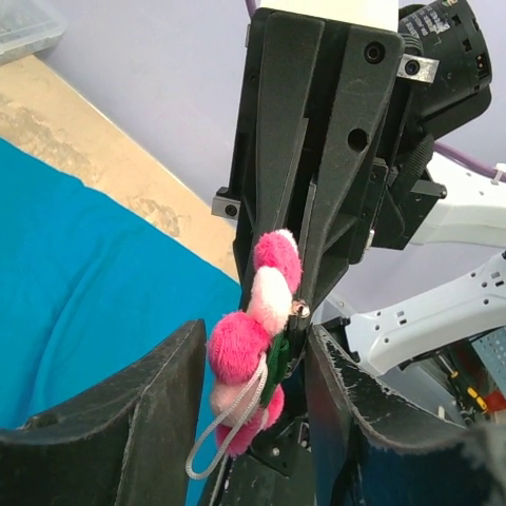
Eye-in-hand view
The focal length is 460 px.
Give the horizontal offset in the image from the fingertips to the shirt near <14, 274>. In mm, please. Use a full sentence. The lateral shift required before the jaws line up with the shirt near <14, 274> is 257 millimetres left.
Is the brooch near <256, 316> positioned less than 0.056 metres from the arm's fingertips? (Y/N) Y.
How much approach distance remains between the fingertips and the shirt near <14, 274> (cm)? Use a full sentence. The along-axis distance from the fingertips to the shirt near <14, 274> works out to 20.7 centimetres.
